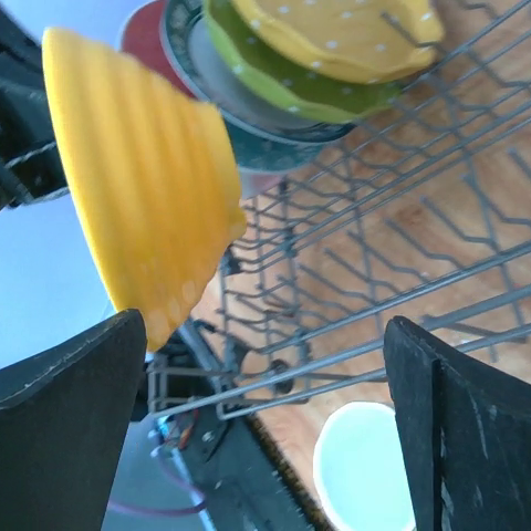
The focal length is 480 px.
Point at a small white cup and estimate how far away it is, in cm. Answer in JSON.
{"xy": [360, 476], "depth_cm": 31.4}
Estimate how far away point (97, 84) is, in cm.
14.4
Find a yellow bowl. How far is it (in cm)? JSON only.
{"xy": [144, 146], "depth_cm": 14.8}
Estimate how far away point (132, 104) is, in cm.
15.1
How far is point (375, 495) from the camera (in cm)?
30.3
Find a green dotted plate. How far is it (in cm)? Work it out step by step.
Position in the image: (320, 99)
Endpoints: (209, 31), (373, 113)
Span in pixels = √((373 - 209)² + (113 - 31)²) = 183 px
Real span ≈ 14.4 cm
Distance = focal length · real span / span in pixels = 480 · 14.4 / 183 = 37.8 cm
